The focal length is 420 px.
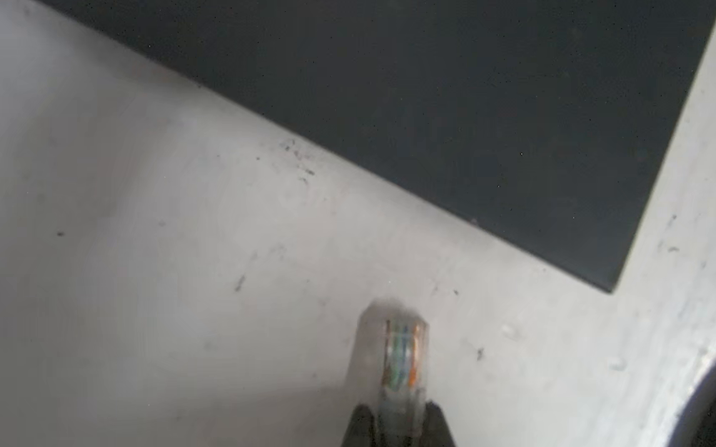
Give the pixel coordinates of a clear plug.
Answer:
(394, 363)

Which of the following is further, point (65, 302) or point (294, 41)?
point (65, 302)

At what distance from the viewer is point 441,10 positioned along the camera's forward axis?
0.08 m

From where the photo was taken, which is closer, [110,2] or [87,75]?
[110,2]

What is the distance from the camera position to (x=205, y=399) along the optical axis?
4.21 inches

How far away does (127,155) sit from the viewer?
0.373 feet

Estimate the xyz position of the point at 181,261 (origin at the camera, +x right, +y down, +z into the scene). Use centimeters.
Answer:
(-4.3, 0.8, 11.0)

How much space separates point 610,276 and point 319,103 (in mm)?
64

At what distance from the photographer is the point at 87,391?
110 mm

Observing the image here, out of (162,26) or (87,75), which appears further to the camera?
(87,75)

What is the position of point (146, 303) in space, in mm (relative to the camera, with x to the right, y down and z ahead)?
(-51, 18, 110)

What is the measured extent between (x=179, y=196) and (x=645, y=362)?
0.12m

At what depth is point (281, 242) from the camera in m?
0.11

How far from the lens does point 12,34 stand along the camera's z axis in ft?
0.39

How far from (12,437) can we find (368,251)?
0.09 meters

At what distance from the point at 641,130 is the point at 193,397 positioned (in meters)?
0.11

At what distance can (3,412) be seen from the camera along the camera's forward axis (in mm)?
112

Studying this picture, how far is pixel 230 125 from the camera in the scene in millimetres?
111
